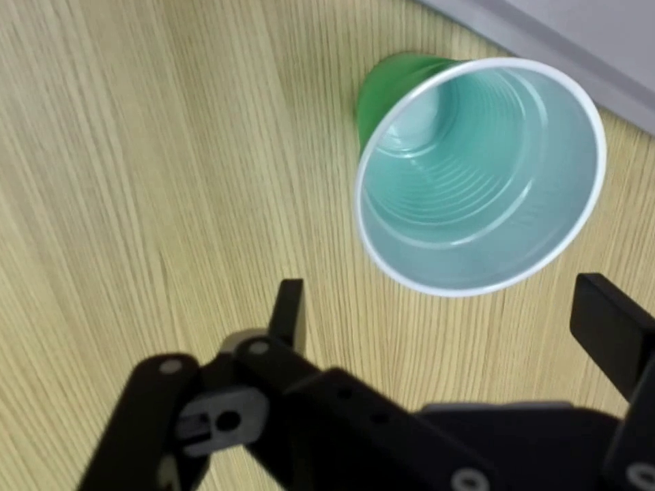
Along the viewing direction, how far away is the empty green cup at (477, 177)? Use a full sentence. The camera is separated from the empty green cup at (477, 177) by 24.5 cm.
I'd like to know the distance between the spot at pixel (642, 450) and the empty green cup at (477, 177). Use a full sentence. The empty green cup at (477, 177) lies at a distance from the spot at pixel (642, 450) of about 18.4 cm.
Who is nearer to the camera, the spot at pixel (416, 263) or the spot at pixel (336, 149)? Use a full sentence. Comparing the spot at pixel (416, 263) and the spot at pixel (336, 149), the smaller distance from the camera belongs to the spot at pixel (416, 263).
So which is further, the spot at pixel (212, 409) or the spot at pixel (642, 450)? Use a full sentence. Between the spot at pixel (212, 409) and the spot at pixel (642, 450), the more distant from the lens is the spot at pixel (212, 409).
